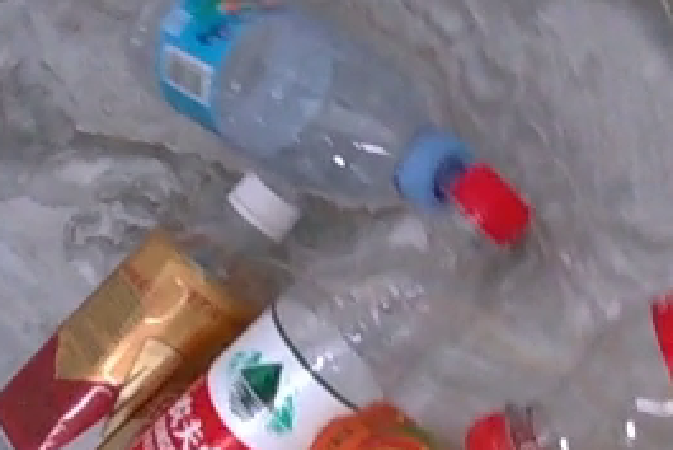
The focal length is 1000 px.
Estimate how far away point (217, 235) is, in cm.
44.0
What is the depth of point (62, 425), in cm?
42.3
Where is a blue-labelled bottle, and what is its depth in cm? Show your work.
Location: (331, 118)
Opposite edges: (262, 169), (339, 32)
Span in the image = √((339 − 262)² + (169 − 32)²) = 157 px
Real span ≈ 7.1 cm
Distance = focal length × real span / span in the image = 1000 × 7.1 / 157 = 45.2 cm
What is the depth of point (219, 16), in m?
0.450
